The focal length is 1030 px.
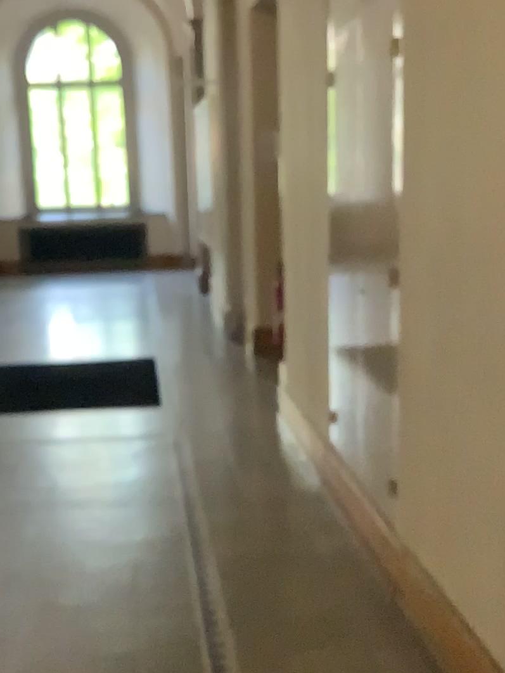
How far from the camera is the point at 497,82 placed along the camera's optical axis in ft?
7.83

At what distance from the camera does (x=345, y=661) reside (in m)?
3.04

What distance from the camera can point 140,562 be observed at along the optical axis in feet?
12.7

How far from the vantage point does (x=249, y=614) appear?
338cm

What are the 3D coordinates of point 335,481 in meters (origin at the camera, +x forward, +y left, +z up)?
(4.37, -0.35, -0.61)

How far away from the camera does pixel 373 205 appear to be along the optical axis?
3794 millimetres

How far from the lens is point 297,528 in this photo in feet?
13.9

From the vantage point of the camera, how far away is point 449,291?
2.83 metres

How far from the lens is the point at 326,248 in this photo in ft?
13.2

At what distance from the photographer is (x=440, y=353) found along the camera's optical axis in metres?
2.95
